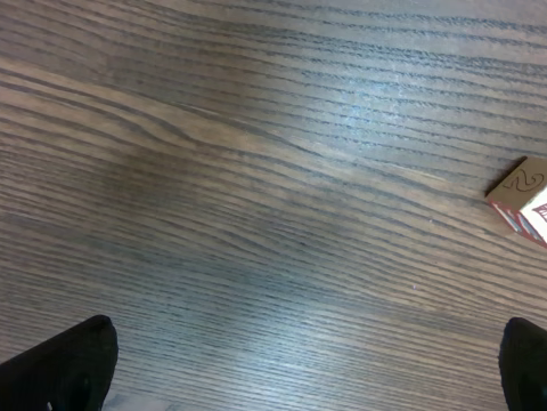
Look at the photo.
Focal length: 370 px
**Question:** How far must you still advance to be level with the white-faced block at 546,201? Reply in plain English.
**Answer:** 7.9 centimeters or so.

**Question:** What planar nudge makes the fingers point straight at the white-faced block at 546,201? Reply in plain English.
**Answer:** 11.0 centimeters to the right and 0.2 centimeters up to line up with the white-faced block at 546,201.

